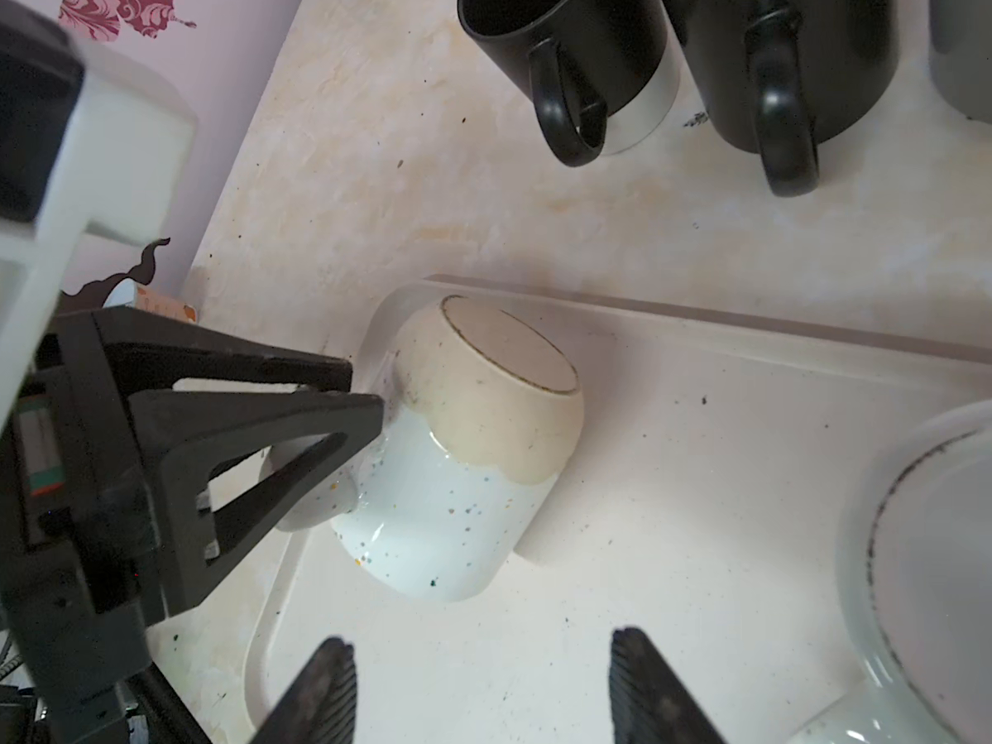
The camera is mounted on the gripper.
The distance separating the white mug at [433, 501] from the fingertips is 112 millimeters.
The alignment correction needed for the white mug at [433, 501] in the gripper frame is 15 millimeters to the left and 53 millimeters down.
